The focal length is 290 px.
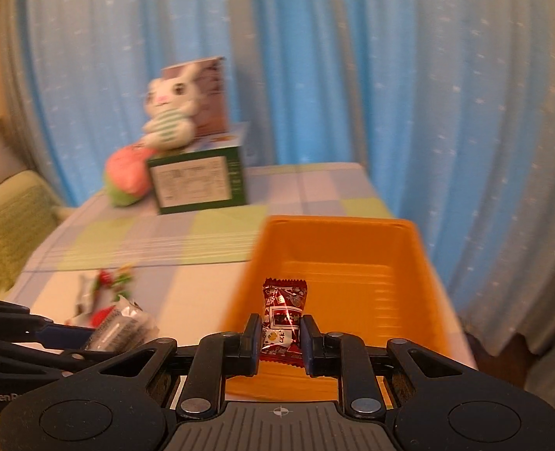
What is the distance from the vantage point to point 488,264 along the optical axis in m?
0.866

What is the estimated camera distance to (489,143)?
0.658 metres

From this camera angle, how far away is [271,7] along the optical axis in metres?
0.619

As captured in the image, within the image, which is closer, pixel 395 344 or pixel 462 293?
pixel 395 344

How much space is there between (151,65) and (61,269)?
2.392 ft

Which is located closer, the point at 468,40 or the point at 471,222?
the point at 468,40

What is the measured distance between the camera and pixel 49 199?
116.7 cm

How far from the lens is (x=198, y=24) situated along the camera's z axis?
71.2 centimetres

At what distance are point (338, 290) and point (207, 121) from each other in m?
0.490

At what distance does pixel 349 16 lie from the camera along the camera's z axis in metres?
0.566

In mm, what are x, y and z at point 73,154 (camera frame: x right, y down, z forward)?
(-989, -370, 1142)

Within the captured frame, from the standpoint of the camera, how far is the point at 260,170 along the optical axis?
76.2 cm

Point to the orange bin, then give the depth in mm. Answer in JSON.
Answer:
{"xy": [343, 263], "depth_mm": 416}

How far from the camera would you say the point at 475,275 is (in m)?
0.912

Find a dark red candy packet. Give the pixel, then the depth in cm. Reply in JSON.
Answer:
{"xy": [283, 317], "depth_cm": 12.9}

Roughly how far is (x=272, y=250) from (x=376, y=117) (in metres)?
0.552

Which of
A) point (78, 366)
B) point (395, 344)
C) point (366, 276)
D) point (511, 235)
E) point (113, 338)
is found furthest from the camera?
point (511, 235)

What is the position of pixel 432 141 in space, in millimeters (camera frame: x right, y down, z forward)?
(425, -241, 705)

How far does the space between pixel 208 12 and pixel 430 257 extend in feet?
3.458
